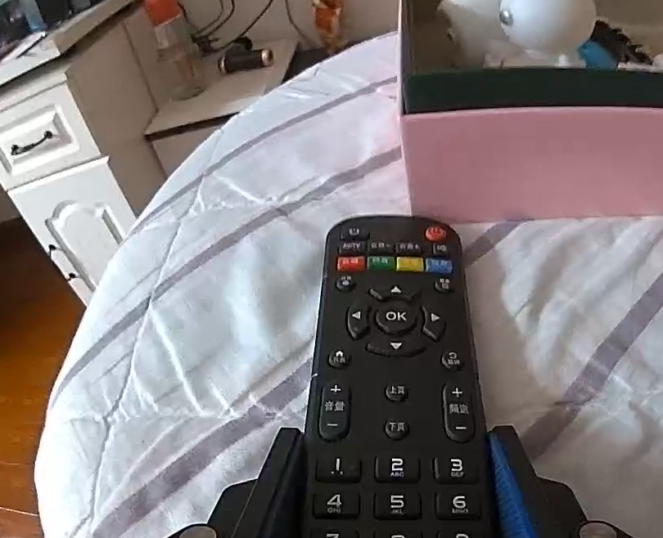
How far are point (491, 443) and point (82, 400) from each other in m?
0.131

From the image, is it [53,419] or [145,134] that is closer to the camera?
[53,419]

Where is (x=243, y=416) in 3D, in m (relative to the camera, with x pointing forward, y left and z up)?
(0.135, 0.025, -0.041)

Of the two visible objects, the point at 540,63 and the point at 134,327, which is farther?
the point at 540,63

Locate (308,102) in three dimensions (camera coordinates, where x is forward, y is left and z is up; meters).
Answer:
(0.268, 0.014, 0.092)

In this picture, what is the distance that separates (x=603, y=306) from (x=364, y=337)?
74 millimetres

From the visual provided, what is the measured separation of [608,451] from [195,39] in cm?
134.1

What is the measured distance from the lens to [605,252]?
153 mm

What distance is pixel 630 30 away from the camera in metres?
0.293

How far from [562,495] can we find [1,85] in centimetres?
105.6

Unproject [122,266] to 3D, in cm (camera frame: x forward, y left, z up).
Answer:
(20.2, 8.9, 0.2)

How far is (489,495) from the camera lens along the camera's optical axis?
0.095m

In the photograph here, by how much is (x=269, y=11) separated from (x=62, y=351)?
1039 mm

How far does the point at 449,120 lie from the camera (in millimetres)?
151

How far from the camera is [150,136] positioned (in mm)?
1020

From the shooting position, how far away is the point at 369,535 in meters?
0.091

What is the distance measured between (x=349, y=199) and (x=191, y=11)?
4.033 ft

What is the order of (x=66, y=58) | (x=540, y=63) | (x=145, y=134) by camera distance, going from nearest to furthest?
(x=540, y=63) → (x=66, y=58) → (x=145, y=134)

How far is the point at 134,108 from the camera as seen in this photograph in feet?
3.214

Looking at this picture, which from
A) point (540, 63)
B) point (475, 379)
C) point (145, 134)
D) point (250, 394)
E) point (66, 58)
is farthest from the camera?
point (145, 134)

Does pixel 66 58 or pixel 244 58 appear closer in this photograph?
pixel 66 58

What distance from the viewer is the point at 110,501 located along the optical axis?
0.405ft

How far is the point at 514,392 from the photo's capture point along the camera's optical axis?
0.124 metres
